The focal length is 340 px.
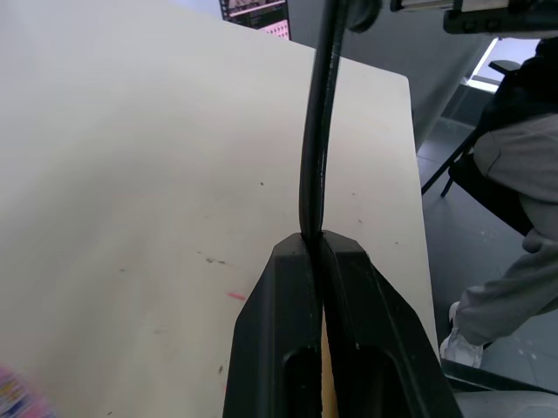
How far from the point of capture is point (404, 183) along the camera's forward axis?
1.168 ft

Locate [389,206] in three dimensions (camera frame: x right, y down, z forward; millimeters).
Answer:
(104, -1, 325)

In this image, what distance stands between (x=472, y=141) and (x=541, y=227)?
0.997 feet

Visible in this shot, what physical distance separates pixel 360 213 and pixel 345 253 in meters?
0.24

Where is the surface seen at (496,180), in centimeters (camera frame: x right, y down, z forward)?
(56.8, -7.0, 88.9)

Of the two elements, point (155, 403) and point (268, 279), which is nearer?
point (268, 279)

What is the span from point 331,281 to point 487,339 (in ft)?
3.56

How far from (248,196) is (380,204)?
0.13 metres

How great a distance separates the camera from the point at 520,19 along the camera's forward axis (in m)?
0.14

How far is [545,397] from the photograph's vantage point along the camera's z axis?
29.3cm

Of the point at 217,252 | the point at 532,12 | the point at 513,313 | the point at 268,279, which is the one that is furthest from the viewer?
the point at 513,313

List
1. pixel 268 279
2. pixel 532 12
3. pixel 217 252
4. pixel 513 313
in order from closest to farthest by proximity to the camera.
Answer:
pixel 268 279, pixel 532 12, pixel 217 252, pixel 513 313

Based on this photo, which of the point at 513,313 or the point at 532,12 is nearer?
the point at 532,12

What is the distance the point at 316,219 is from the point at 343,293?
2.8cm

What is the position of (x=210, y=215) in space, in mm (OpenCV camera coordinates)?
(-53, 6, 268)

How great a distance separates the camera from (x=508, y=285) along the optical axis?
852 millimetres

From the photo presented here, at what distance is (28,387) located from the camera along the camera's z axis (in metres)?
0.17

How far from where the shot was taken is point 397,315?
0.06 m

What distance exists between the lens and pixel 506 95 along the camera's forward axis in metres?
0.89

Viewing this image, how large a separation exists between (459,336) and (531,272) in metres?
0.28

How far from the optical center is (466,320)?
3.118 feet

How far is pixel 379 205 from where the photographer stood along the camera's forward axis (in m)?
0.32

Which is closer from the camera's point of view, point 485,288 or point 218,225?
point 218,225
